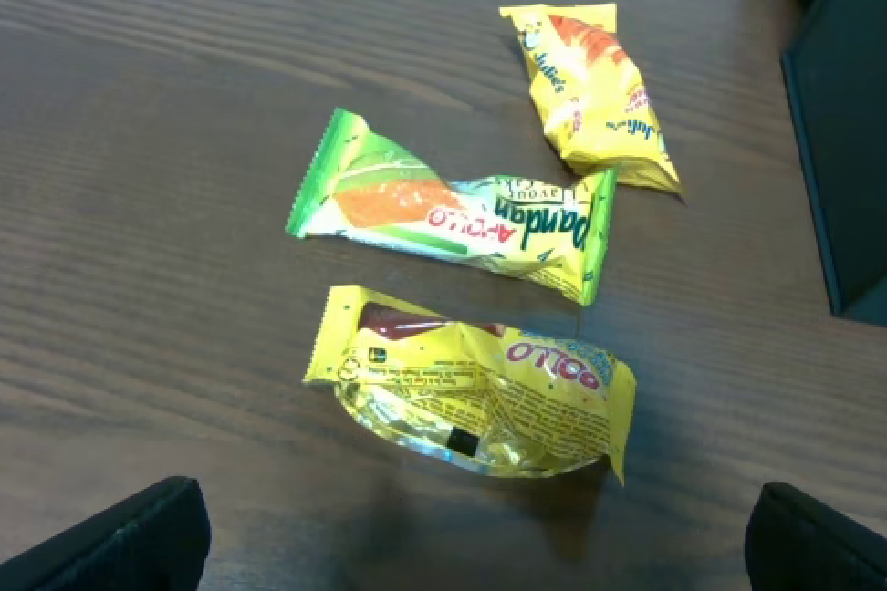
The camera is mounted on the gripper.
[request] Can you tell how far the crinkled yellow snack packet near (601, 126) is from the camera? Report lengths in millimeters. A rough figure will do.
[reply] Around 255 mm.
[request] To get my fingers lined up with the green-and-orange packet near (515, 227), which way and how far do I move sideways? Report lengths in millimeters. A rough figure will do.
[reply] Right by 16 mm.
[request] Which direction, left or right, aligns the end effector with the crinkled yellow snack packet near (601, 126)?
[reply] Right.
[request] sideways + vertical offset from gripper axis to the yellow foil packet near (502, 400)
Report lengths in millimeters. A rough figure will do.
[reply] Right by 10 mm and down by 36 mm.
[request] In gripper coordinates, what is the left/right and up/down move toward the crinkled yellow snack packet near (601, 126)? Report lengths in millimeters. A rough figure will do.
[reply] Right by 55 mm and up by 28 mm.
